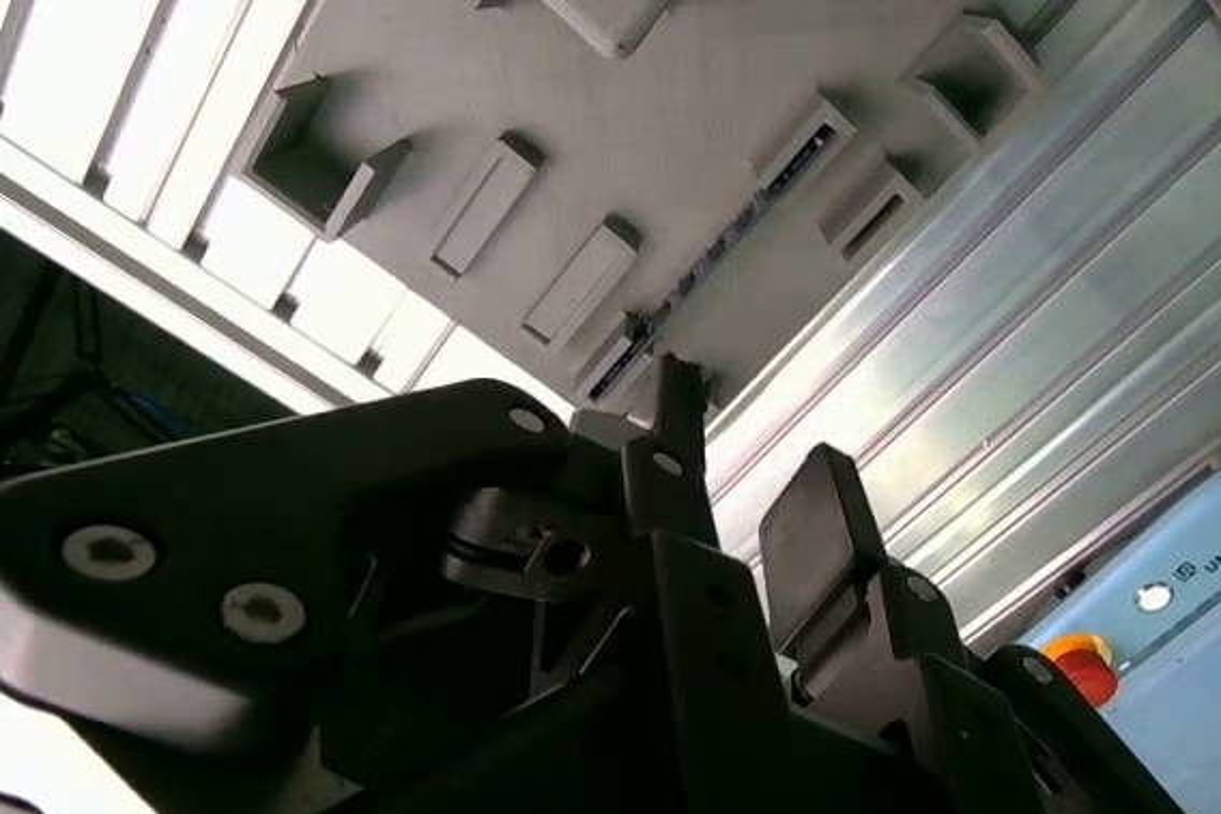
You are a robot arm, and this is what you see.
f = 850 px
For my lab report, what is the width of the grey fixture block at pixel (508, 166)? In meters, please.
0.018 meters
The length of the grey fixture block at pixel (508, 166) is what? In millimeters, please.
57 millimeters
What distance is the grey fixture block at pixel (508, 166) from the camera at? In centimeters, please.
30.9 centimeters
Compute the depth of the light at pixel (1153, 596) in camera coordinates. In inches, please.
15.3 inches
